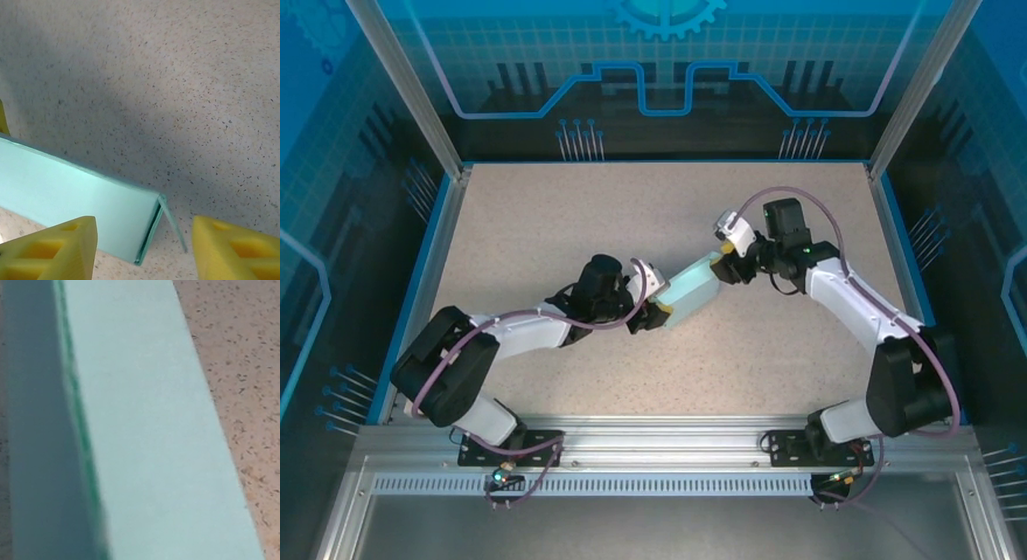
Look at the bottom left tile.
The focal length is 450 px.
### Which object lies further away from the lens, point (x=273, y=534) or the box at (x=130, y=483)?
Point (x=273, y=534).

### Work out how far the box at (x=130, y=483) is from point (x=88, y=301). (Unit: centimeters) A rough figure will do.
Around 4 cm.

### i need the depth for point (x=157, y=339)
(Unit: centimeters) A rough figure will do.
Around 10 cm.

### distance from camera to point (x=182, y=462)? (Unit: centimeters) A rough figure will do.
Around 8 cm.

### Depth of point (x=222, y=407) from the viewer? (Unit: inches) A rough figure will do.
Around 10 in.

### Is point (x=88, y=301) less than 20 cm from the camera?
Yep.

